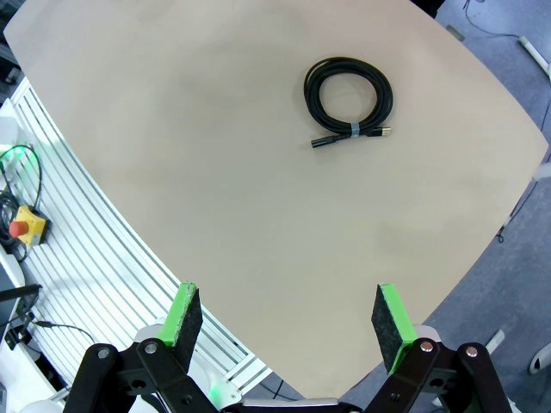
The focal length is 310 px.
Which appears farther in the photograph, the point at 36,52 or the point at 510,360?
the point at 510,360

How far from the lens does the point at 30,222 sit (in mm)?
582

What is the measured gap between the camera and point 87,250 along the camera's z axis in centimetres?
62.3

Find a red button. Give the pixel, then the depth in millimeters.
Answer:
[24,226], 562 millimeters

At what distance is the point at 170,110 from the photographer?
17.73 inches

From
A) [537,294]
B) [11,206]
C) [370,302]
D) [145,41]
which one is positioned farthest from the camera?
[537,294]

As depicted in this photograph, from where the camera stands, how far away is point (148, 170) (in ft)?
1.484

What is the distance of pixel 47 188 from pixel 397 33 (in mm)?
831

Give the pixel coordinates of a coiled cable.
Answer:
(348, 101)

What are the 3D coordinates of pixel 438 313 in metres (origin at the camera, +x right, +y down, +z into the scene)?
(0.745, 0.452, 1.254)

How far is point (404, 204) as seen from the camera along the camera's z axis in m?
0.417

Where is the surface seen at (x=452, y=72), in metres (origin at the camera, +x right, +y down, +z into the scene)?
(0.282, -0.227, 0.408)

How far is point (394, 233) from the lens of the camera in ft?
1.370

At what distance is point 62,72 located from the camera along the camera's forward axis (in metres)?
0.477

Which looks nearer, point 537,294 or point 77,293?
point 77,293

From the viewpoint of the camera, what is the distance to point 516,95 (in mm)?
1209

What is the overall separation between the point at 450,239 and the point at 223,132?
0.369 meters

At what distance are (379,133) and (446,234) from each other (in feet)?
0.577

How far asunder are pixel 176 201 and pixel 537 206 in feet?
5.462
